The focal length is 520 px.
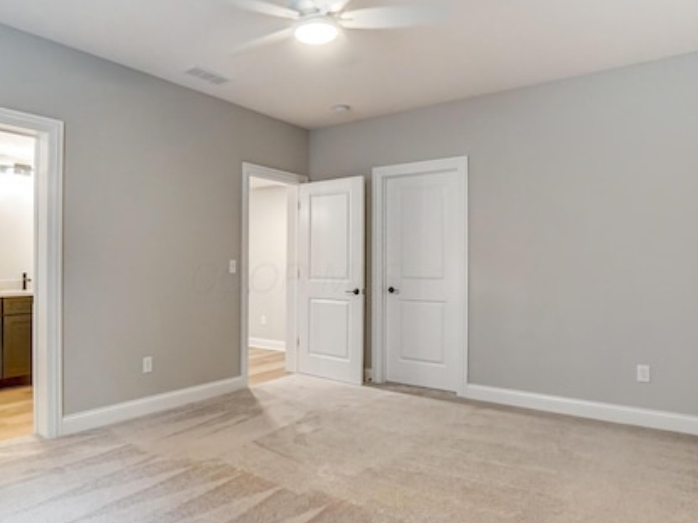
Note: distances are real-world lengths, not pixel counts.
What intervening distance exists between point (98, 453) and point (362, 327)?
2762 millimetres

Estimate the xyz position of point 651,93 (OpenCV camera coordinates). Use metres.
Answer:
(2.13, -1.19, 3.99)

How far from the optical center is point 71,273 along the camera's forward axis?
3.37 meters

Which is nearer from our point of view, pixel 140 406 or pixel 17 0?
pixel 17 0

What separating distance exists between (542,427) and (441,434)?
0.77 meters

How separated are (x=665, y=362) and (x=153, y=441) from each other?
3.60 metres

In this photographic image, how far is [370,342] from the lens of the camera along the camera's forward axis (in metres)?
5.29

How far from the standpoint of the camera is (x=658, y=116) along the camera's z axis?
3.97 meters

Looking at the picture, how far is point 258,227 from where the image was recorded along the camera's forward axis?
774cm

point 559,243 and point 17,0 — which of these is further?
point 559,243

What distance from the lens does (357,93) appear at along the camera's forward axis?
14.7 feet

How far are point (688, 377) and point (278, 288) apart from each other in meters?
5.11

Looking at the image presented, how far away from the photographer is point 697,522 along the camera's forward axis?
2.50m

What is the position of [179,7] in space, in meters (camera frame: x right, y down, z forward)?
(-0.98, -1.45, 2.92)

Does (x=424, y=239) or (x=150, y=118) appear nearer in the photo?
(x=150, y=118)

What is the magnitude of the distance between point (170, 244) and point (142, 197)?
1.46ft

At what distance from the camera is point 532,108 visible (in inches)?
175

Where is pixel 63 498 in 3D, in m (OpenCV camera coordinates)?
(-1.41, 1.17, 2.40)

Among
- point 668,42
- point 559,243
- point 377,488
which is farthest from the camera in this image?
point 559,243

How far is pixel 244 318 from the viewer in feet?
15.6

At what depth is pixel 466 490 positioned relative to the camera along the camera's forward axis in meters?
2.74

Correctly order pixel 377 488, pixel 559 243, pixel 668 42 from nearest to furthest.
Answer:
pixel 377 488 < pixel 668 42 < pixel 559 243

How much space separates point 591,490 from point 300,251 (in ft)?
11.5
